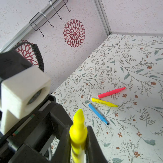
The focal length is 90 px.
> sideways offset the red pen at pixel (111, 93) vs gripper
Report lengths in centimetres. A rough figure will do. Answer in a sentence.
To be in line with the red pen at pixel (111, 93), the fingertips should slide 14 centimetres to the right.
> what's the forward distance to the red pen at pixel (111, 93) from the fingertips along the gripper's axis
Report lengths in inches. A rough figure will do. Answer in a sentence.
The red pen at pixel (111, 93) lies ahead of the gripper tips, along the gripper axis, by 10 inches.
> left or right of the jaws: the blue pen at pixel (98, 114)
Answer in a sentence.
Relative to the end effector, the blue pen at pixel (98, 114) falls on the right.
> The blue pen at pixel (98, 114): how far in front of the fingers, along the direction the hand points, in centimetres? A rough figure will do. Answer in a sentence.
The remaining forward travel before the fingers are even with the blue pen at pixel (98, 114) is 20 centimetres.
